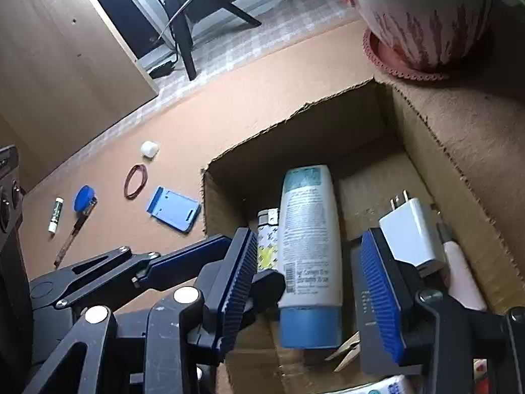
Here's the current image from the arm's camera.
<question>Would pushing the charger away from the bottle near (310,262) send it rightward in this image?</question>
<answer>Yes.</answer>
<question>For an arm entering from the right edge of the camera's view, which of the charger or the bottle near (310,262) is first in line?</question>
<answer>The charger.</answer>
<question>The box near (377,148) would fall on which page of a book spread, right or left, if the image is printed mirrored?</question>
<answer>Left.</answer>
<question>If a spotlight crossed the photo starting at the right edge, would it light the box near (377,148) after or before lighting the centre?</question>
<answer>Before.</answer>
